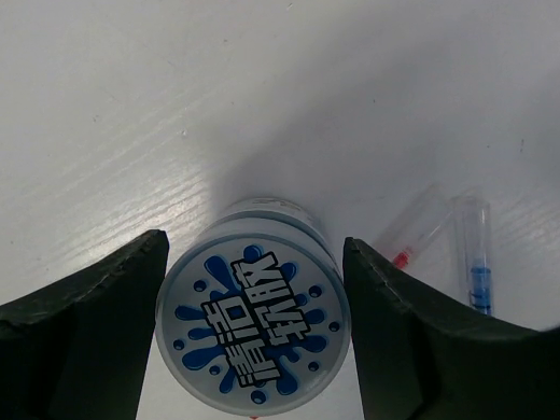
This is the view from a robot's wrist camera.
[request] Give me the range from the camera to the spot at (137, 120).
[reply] 19.7cm
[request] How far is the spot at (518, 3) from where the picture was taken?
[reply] 18.6cm
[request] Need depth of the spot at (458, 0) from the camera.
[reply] 18.6cm
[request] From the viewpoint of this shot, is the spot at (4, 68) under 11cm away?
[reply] no
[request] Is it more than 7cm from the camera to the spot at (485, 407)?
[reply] no
